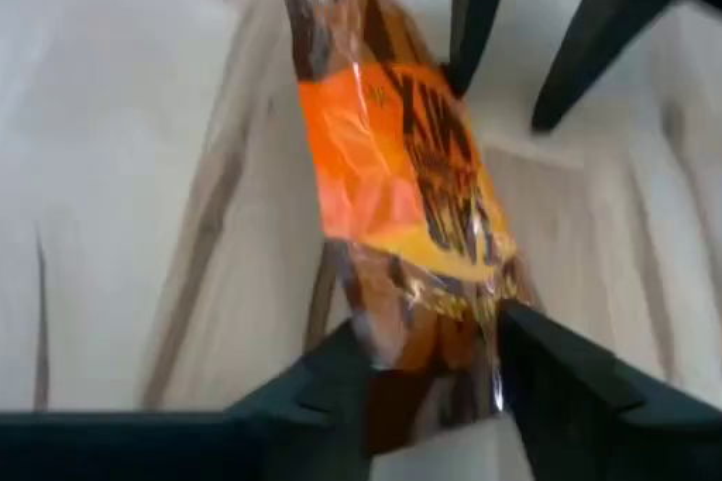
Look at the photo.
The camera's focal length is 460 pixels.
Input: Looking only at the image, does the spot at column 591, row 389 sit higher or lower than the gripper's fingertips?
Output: Lower.
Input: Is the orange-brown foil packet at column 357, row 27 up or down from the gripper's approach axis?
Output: Up.
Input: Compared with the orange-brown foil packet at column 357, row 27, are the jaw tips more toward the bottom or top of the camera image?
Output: Bottom.
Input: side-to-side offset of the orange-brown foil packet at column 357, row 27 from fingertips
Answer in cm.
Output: Left by 2.1 centimetres.
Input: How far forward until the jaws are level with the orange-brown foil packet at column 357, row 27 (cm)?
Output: Roughly 2.3 centimetres.
